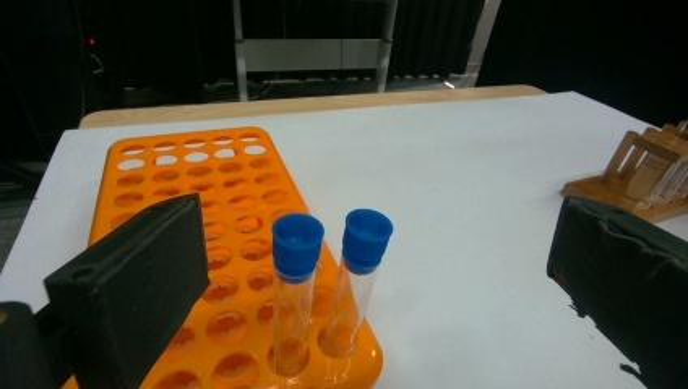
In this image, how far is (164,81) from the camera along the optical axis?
1658mm

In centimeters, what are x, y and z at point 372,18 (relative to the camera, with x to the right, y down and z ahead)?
(17.8, -106.5, 211.6)

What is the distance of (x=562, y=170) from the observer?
1.345 ft

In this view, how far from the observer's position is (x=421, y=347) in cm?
21.1

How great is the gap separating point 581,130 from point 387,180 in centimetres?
35.8

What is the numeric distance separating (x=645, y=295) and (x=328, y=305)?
132 mm

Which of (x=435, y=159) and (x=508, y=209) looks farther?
(x=435, y=159)

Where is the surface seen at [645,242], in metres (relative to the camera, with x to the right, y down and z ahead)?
(0.055, 0.009, 0.064)

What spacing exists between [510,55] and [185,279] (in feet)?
5.378

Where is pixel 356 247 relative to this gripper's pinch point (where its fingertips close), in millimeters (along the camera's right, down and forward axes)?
(-6, 11, 4)

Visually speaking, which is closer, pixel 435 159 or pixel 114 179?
pixel 114 179

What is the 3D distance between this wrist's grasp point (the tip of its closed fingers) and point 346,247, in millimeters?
18

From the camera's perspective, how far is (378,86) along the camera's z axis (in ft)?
6.229

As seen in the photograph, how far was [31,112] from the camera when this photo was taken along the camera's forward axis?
114.6cm

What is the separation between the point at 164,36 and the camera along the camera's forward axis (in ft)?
4.955

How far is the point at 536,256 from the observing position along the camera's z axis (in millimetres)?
287

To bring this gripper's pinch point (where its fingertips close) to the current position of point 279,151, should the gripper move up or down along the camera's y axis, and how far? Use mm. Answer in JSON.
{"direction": "up", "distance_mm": 53}

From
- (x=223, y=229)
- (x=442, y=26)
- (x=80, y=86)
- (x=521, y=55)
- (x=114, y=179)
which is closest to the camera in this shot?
(x=223, y=229)

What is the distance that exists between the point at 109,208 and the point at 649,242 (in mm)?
249

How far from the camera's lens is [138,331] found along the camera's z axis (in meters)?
0.062

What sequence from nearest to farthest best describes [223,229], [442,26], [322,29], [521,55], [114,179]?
1. [223,229]
2. [114,179]
3. [521,55]
4. [322,29]
5. [442,26]

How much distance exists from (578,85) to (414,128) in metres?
1.047

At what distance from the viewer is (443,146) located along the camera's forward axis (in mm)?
429

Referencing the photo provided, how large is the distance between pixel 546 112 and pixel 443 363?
502mm

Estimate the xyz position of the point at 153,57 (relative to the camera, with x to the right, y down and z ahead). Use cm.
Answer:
(-87.4, -63.3, 161.0)

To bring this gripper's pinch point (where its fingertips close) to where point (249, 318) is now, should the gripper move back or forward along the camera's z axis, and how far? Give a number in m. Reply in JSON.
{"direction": "forward", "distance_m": 0.050}
